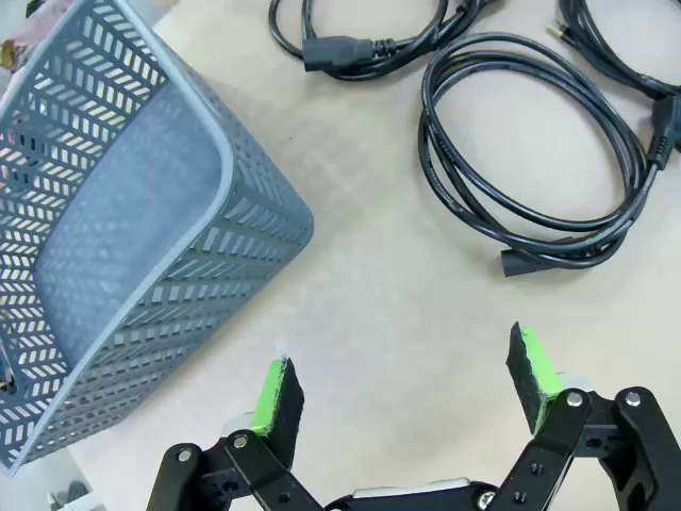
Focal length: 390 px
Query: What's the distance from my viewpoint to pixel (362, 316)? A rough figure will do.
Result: approx. 10in
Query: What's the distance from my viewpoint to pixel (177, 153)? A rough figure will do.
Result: approx. 11in
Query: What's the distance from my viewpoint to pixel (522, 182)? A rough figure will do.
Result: approx. 9in
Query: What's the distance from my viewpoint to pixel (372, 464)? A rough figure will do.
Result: approx. 9in
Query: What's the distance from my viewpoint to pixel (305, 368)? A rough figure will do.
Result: approx. 10in
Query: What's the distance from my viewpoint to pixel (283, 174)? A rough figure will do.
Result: approx. 10in
